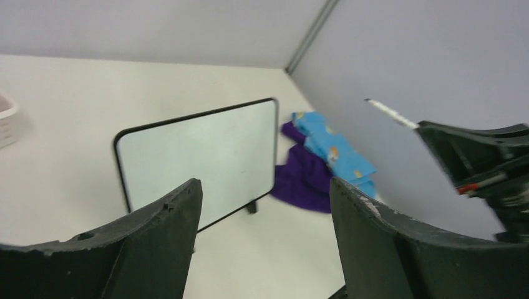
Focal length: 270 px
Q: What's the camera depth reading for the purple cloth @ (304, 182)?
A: 66.8 centimeters
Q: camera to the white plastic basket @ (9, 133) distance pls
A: 42.0 centimeters
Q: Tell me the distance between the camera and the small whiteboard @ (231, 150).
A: 46.4 centimeters
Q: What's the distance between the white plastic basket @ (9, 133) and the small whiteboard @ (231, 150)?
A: 34.9 centimeters
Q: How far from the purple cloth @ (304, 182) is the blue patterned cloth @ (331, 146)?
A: 17.1 centimeters
